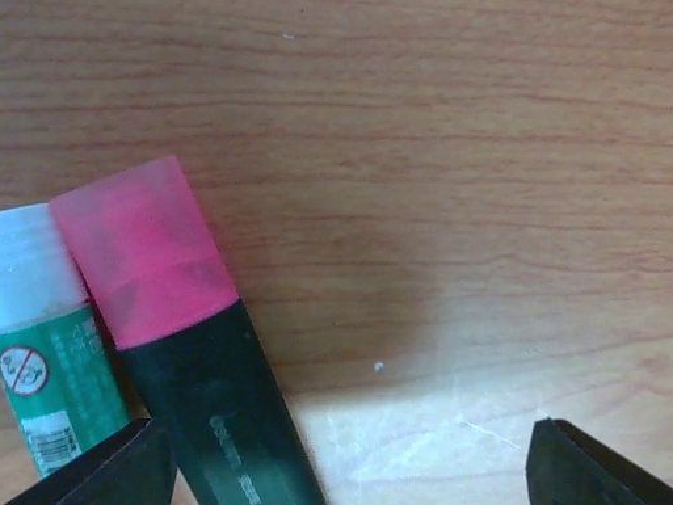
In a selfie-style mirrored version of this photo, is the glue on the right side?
Yes.
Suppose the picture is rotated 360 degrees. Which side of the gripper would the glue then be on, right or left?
Left.
